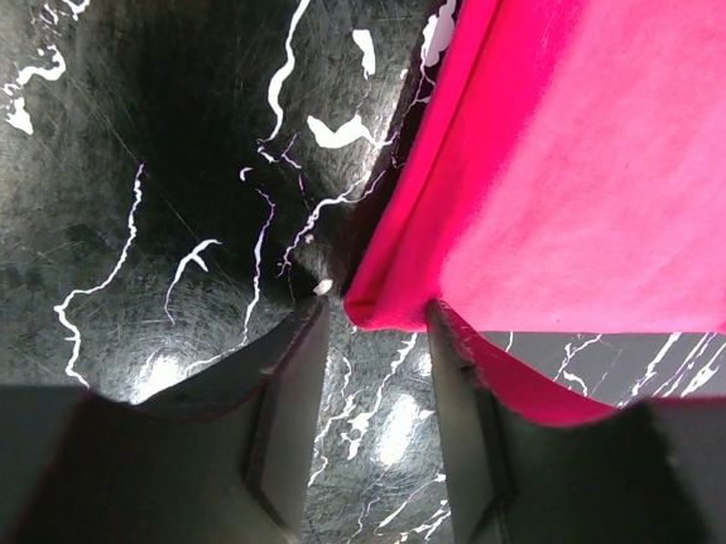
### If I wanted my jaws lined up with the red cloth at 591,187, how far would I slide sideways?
About 67 millimeters to the right.

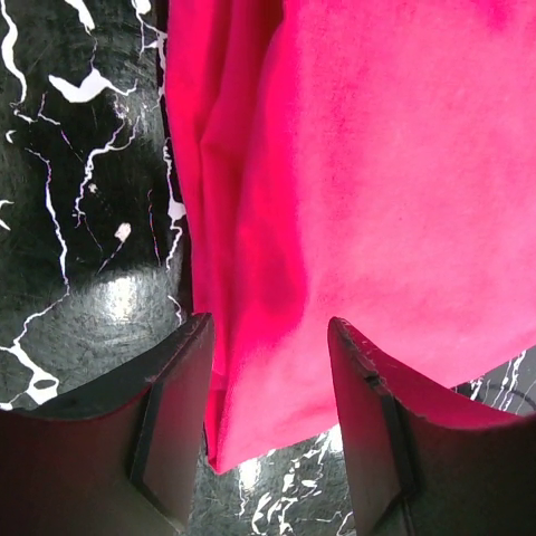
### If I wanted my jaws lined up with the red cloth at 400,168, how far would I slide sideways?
About 47 millimeters to the right.

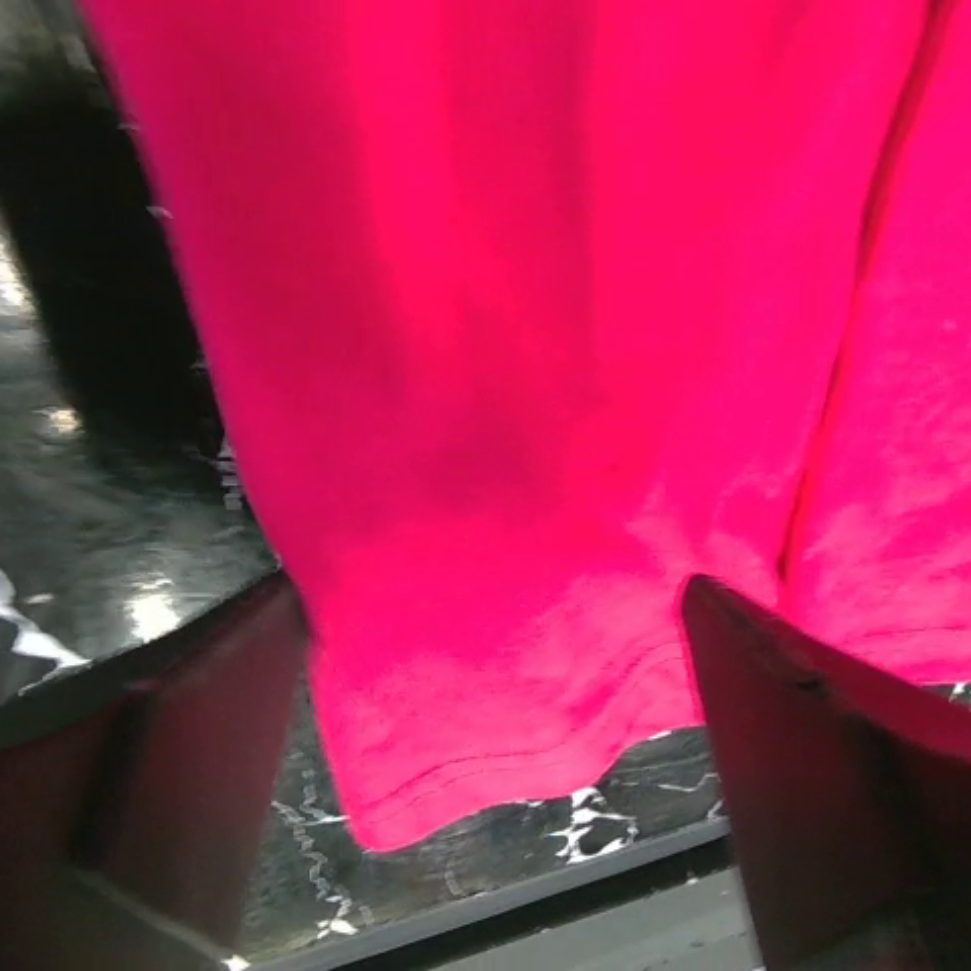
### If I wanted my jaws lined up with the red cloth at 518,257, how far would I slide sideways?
About 4 millimeters to the right.

